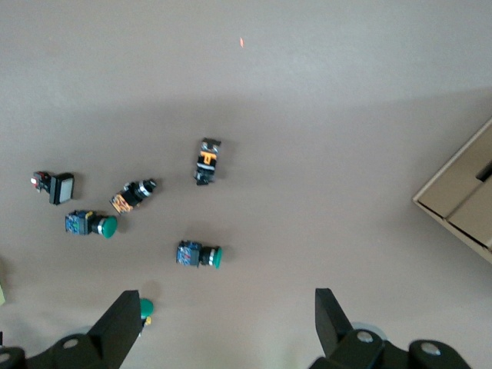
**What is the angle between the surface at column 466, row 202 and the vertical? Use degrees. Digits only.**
2

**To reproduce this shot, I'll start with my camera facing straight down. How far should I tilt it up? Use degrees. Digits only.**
18

